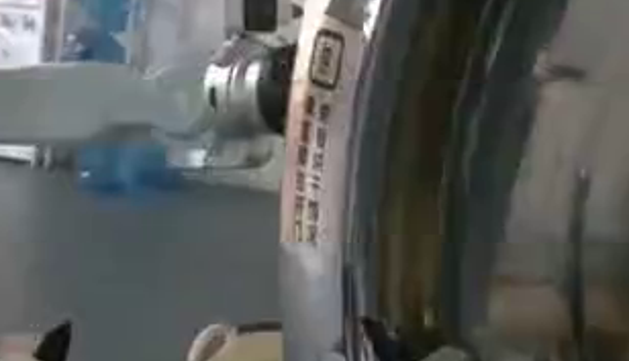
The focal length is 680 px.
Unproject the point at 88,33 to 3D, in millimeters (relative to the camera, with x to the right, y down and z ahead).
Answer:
(-1003, -655, 2881)

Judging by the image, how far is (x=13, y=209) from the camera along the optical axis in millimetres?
2199

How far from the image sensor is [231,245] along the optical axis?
225.4 centimetres

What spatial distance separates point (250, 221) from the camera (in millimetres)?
2659

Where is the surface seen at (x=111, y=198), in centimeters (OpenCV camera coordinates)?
(-81.1, 7.3, 260.5)

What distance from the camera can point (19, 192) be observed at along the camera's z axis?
2.45 m

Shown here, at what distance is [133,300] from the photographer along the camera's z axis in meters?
1.58

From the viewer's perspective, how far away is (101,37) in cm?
288.7

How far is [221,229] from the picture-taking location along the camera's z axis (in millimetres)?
2425

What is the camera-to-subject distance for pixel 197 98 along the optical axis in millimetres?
547

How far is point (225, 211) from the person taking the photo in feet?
9.04
